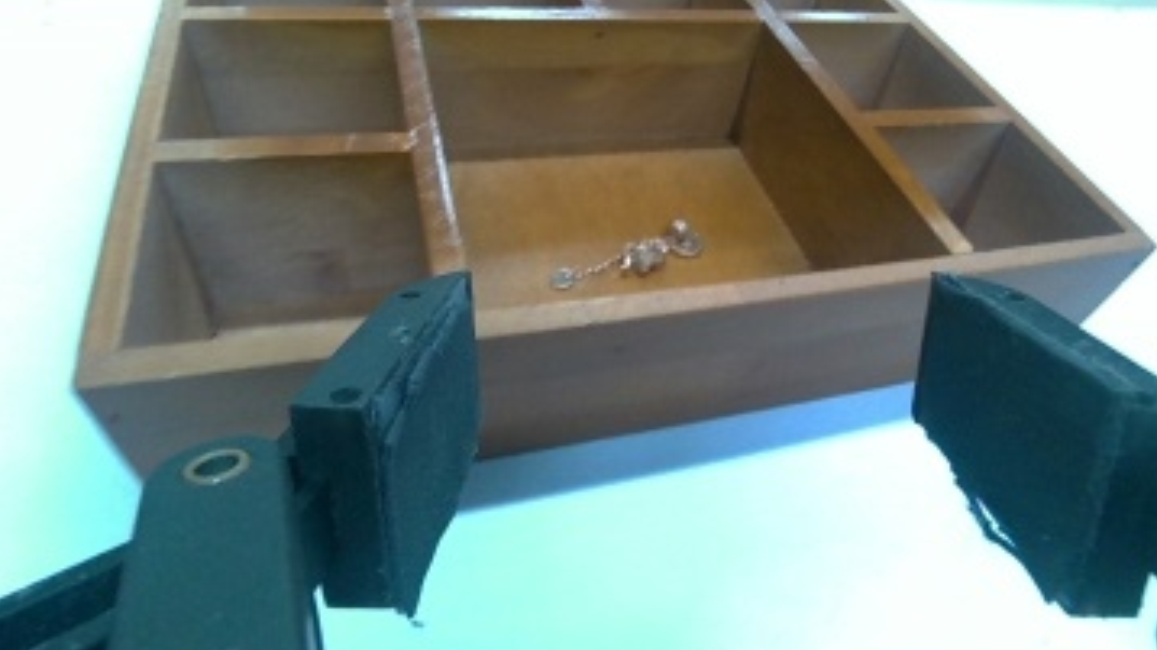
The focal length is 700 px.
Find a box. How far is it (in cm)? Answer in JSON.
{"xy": [638, 350], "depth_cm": 15.8}
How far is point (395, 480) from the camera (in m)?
0.072
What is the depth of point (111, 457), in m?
0.162
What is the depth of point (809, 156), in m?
0.232
